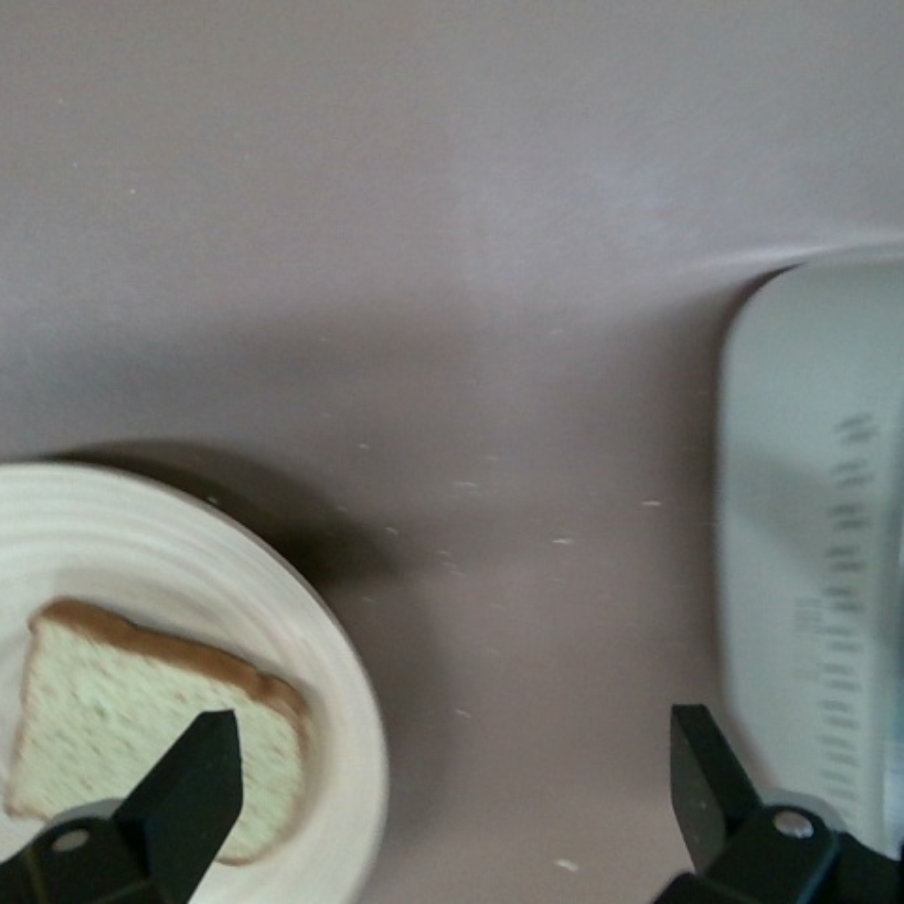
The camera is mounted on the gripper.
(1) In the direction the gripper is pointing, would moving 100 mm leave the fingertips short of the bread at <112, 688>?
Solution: yes
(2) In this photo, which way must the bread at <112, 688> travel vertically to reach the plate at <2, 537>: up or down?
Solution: up
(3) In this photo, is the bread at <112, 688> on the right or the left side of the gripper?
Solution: left
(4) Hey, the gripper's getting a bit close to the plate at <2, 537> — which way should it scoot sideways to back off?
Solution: right
